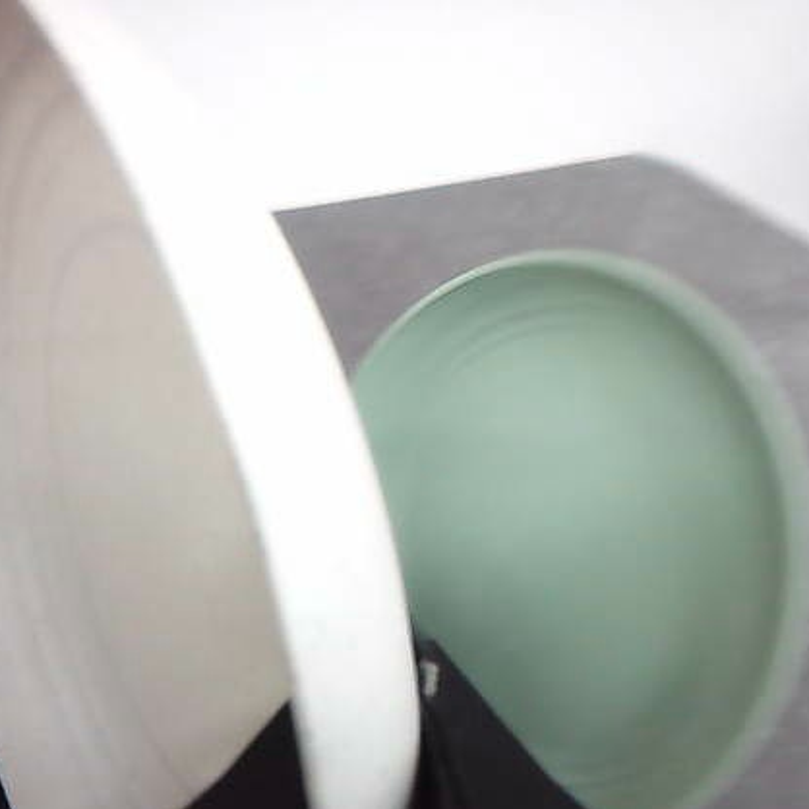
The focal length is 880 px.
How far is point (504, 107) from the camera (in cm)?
74.2
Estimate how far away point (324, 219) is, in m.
0.686
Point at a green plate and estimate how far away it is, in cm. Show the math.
Location: (593, 463)
Endpoints: (419, 305), (781, 703)
Size in the image = sqrt((781 - 419)**2 + (703 - 305)**2) = 538 px
Actual size ~ 18.2 cm
Depth = focal length * actual size / size in the image = 880 * 18.2 / 538 = 29.8 cm
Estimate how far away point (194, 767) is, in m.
0.185
